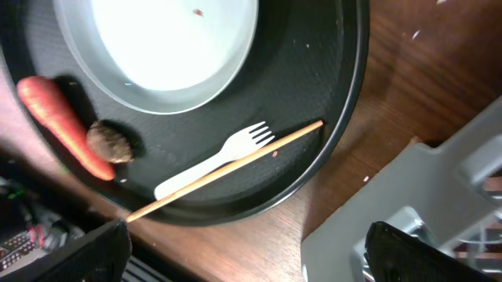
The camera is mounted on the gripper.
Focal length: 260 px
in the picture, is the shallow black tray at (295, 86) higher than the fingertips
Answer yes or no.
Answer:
yes
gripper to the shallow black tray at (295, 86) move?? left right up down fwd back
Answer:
right: 41 mm, up: 21 mm, forward: 155 mm
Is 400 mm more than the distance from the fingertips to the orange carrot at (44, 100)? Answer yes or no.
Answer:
yes
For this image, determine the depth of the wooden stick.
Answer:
252 mm
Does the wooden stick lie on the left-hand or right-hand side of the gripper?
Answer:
left
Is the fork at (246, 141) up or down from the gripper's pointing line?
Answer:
down
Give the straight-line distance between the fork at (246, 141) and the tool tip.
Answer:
162 mm
